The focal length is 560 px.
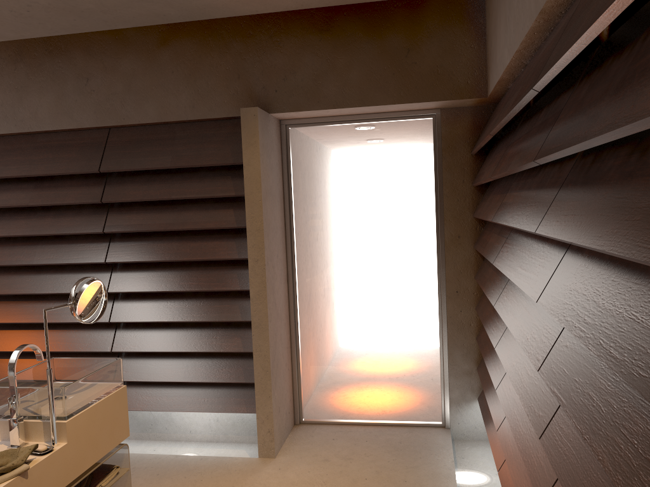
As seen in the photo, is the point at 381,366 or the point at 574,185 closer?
the point at 574,185

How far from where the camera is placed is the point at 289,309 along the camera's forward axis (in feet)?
12.1

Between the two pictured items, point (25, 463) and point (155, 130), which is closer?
point (25, 463)

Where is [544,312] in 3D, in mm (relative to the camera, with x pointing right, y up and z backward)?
(680, -214, -1745)

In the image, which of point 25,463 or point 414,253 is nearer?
point 25,463

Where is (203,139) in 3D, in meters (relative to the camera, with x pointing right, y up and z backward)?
(-0.75, 0.64, -3.45)

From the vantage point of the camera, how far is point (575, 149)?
1113 mm

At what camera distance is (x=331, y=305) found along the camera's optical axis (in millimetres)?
3661

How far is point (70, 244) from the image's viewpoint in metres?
3.63

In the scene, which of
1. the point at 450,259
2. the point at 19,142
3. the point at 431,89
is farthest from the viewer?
the point at 19,142

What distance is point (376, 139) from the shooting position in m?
3.54

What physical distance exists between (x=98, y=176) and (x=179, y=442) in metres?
1.81

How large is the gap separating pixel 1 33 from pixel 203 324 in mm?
2049

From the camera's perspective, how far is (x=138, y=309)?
3552 millimetres

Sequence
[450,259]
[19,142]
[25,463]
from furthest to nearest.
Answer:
[19,142] > [450,259] > [25,463]

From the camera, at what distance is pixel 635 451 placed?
91cm

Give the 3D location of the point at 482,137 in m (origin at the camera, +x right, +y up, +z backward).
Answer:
(0.85, 0.57, -3.03)

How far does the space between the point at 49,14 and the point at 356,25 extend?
1650 millimetres

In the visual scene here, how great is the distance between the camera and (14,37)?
10.8 feet

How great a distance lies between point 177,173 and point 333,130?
1.01 m

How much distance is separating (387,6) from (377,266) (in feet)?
5.07

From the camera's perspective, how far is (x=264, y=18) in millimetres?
3323

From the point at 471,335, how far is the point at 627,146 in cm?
252
